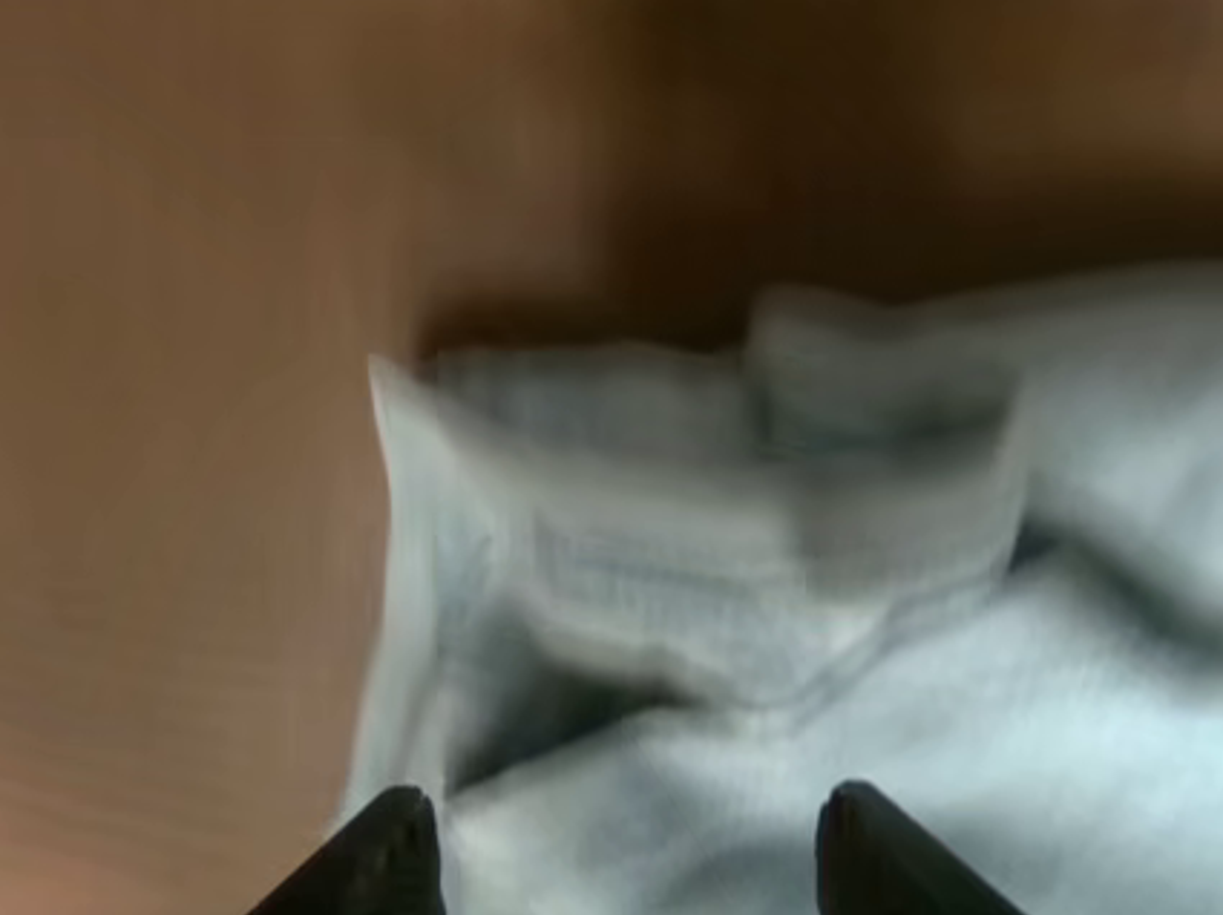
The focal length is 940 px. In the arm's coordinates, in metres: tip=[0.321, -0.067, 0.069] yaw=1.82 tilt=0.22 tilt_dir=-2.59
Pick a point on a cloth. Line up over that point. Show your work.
Cloth: at (720, 617)
Spot straight below the gripper: (651, 585)
Error right in the image ≈ 0.012 m
Error up in the image ≈ -0.005 m
Image right, in the arm's axes = (cos(yaw), sin(yaw)) = (cos(1.82), sin(1.82)) = (-0.247, 0.969)
Image up, in the arm's axes = (-sin(yaw), cos(yaw)) = (-0.969, -0.247)
Move = error right × image right + error up × image up = 0.012 × (-0.247, 0.969) + (-0.005) × (-0.969, -0.247) = (0.002, 0.013) m
Goal = tip + move = (0.321, -0.067) + (0.002, 0.013) = (0.323, -0.054) m
Distance to move = √(0.002² + 0.013²) = 0.013 m
Lined up before moving (within 0.02 m)? 0.013 < 0.02, so yes
